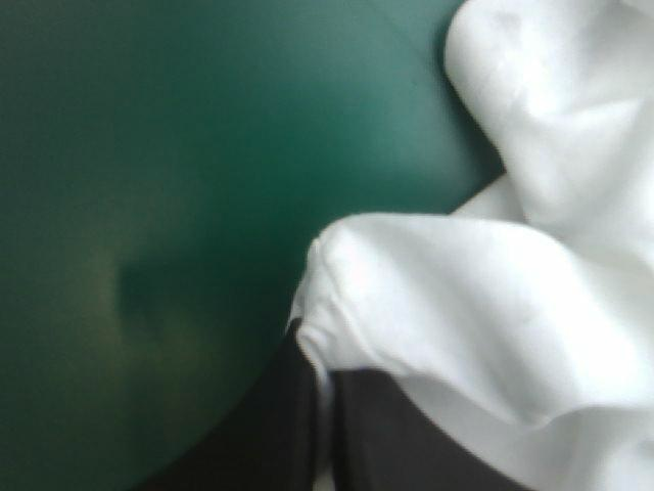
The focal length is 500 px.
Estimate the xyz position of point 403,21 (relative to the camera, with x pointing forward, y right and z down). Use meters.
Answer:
(0.112, 0.018, -0.044)

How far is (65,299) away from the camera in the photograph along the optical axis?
12.5cm

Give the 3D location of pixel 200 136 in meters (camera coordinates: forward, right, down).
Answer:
(0.117, -0.028, -0.019)

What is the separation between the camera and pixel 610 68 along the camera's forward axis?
0.106 metres

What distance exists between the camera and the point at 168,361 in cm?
12.8

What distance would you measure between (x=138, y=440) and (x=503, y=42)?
0.427ft

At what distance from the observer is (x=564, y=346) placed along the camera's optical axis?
0.099 metres

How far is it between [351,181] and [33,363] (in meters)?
0.092

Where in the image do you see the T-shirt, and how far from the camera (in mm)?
(429,298), 105 mm

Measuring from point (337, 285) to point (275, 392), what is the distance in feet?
0.091

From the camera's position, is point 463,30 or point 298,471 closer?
point 298,471

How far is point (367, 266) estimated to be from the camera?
0.106 meters

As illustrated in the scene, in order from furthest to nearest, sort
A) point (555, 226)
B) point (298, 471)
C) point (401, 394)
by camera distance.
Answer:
point (555, 226), point (401, 394), point (298, 471)

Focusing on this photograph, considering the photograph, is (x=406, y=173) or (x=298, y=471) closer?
(x=298, y=471)

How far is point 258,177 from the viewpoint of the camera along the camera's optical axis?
0.119 metres

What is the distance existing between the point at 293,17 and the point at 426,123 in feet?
0.124

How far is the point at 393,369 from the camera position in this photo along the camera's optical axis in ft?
0.328

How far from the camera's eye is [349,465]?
6.5 cm
